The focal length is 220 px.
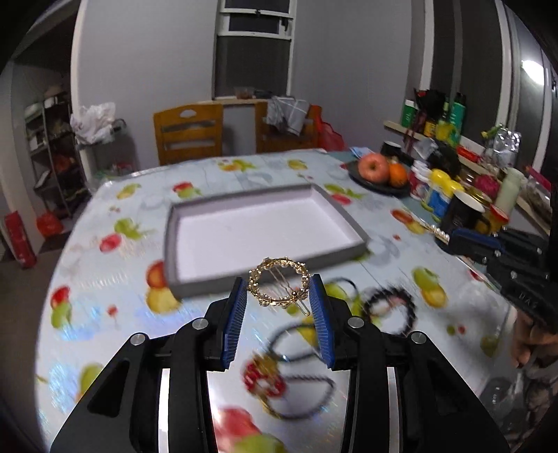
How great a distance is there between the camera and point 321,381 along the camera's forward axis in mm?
179

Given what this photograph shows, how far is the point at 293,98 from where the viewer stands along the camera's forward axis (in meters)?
1.250

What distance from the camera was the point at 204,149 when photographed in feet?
3.771

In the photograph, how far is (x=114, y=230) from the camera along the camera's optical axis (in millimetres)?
342

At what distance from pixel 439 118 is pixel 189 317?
1.228m

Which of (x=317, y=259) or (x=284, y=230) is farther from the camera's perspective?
(x=284, y=230)

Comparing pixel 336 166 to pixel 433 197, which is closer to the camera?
pixel 433 197

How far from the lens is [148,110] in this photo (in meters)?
0.972

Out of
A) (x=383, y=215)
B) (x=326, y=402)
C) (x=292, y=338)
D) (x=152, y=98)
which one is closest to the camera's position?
(x=326, y=402)

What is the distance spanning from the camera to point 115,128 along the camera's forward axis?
82.2 cm

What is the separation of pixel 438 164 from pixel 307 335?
634 millimetres

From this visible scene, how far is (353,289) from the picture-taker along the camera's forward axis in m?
0.281

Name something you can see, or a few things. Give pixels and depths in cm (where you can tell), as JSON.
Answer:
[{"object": "round gold hair clip", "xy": [279, 287], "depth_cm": 27.7}, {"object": "black cup", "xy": [464, 209]}, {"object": "orange", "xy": [398, 175], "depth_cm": 51.7}, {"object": "white floor", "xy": [256, 235], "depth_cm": 35.9}]

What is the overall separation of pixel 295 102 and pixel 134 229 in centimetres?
119.1

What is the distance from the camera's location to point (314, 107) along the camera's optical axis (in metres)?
1.172

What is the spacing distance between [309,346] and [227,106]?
1.372m

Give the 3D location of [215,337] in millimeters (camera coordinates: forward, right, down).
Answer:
(75, -25, 42)

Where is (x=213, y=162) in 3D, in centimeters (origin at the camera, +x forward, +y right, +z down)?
(62.4, -20.5, -21.2)
